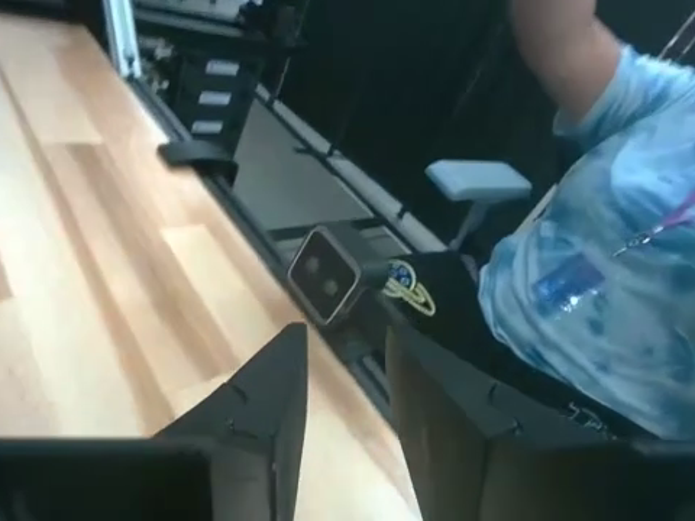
Query: Distance of the point at (356, 145) from the lens?
[A] 2.4 metres [B] 8.7 metres [C] 4.6 metres [D] 1.3 metres
Result: A
Query: What is the range offset of the point at (384, 115) behind the light blue shirt seen at (624, 290)?
[A] 1.6 metres [B] 4.7 metres [C] 2.7 metres [D] 7.9 metres
Result: A
Query: Tell me which of the point at (513, 119) and the point at (268, 135) is more distant from the lens.
[A] the point at (268, 135) [B] the point at (513, 119)
Result: A
Query: What is the depth value of the point at (144, 148)?
[A] 0.7 metres [B] 1.2 metres [C] 2.3 metres [D] 0.3 metres
Result: D
